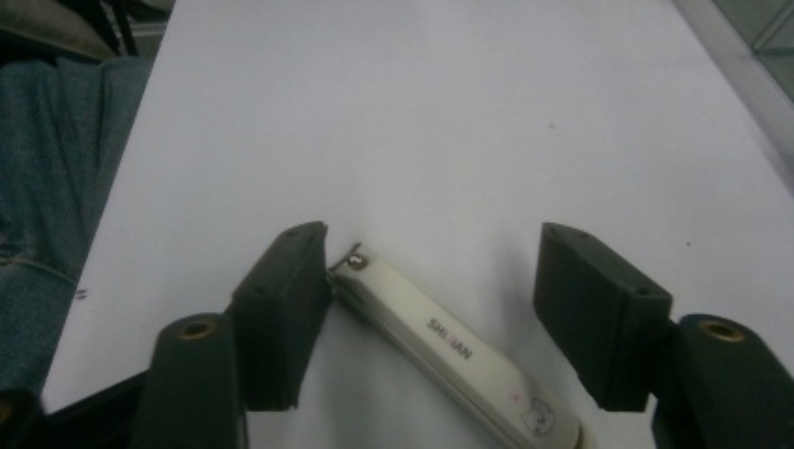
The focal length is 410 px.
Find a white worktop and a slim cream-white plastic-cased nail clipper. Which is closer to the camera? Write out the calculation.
White worktop: at (450, 113), depth ≈ 14.4 cm
Slim cream-white plastic-cased nail clipper: at (450, 348), depth ≈ 9.3 cm
Comparison: 9.3 < 14.4
Closer to the camera: slim cream-white plastic-cased nail clipper
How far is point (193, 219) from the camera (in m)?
0.12
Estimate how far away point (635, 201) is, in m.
0.13
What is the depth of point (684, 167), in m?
0.13
